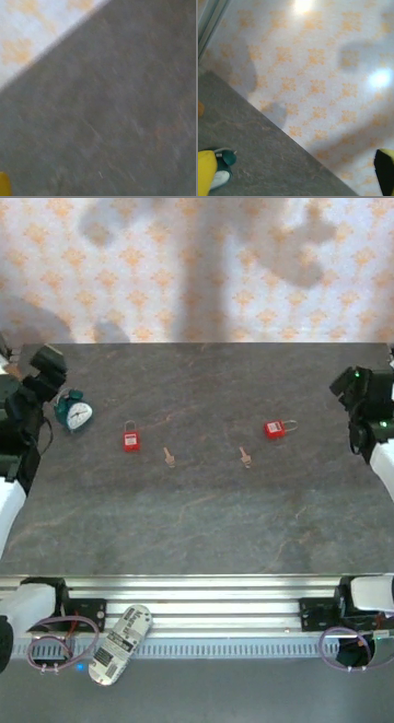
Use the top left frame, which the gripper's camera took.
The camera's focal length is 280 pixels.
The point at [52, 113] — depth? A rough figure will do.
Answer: 43 centimetres.
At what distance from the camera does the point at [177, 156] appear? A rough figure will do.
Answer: 31 centimetres.
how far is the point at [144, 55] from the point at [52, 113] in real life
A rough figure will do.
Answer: 16 centimetres.
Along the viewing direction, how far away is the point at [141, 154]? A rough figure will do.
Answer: 34 centimetres.
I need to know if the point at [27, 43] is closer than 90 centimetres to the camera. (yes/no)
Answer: Yes.
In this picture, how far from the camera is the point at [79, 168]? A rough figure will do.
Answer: 37 centimetres.
